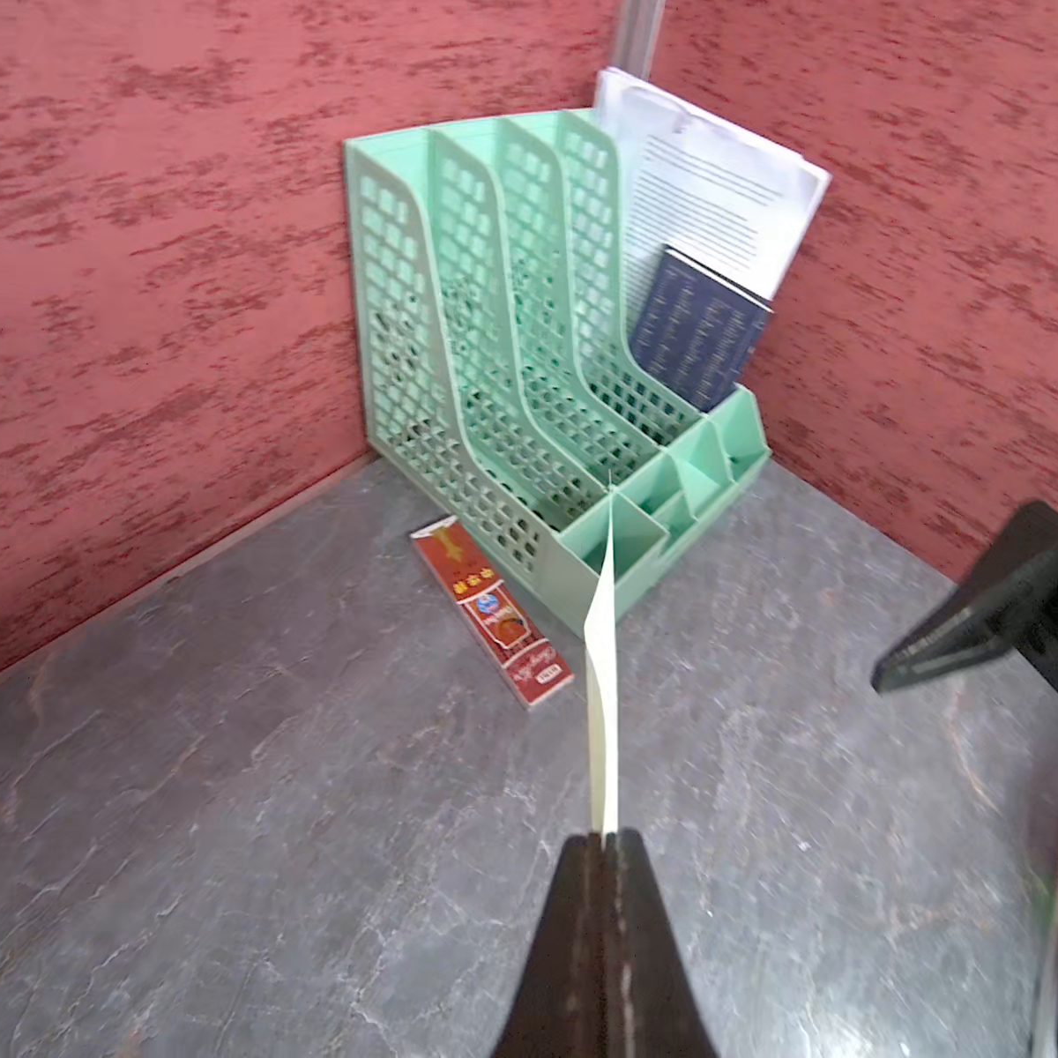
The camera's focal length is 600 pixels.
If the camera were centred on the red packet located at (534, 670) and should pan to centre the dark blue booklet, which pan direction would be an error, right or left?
left
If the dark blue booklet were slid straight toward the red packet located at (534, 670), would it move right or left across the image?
left
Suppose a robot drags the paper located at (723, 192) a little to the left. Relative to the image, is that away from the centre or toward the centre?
toward the centre
